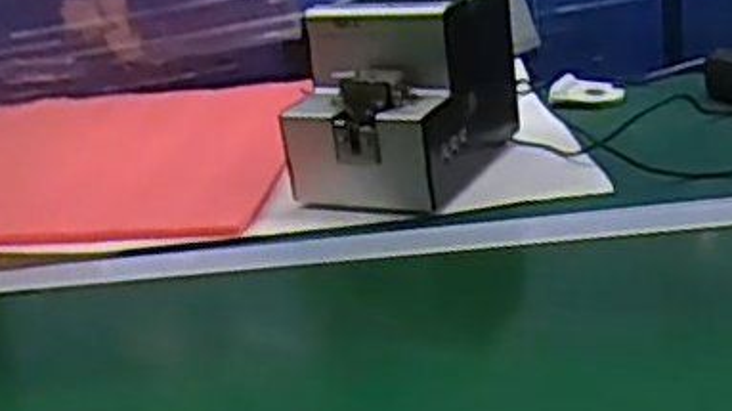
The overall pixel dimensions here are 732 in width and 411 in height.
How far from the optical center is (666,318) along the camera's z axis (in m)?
1.245

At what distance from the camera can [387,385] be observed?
1.378 metres

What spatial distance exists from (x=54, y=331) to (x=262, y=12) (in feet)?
1.539

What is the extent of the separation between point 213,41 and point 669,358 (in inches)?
24.96

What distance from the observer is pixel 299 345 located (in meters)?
1.381

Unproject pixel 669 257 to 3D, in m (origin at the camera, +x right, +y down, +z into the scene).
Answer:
(0.347, 0.059, 1.232)

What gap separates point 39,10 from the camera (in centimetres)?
119.7

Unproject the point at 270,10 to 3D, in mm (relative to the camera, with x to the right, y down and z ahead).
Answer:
(-104, -213, 1202)

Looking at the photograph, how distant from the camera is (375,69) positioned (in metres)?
0.837

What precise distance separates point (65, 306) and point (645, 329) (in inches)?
27.30

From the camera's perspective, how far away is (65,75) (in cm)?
123.2

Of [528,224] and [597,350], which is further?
[597,350]

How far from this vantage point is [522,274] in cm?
131.2

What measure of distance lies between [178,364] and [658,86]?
692 millimetres

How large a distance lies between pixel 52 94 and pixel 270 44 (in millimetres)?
254

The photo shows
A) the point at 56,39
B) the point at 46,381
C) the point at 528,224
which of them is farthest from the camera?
the point at 46,381

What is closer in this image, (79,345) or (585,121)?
(585,121)

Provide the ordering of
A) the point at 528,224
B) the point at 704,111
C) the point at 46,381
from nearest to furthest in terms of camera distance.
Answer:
the point at 528,224, the point at 704,111, the point at 46,381

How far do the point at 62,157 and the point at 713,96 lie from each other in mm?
645

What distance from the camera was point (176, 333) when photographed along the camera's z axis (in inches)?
54.21

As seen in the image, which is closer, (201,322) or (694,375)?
(694,375)

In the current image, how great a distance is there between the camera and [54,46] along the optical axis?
1.214m

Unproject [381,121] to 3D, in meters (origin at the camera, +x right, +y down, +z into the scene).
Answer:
(0.011, -0.062, 0.812)
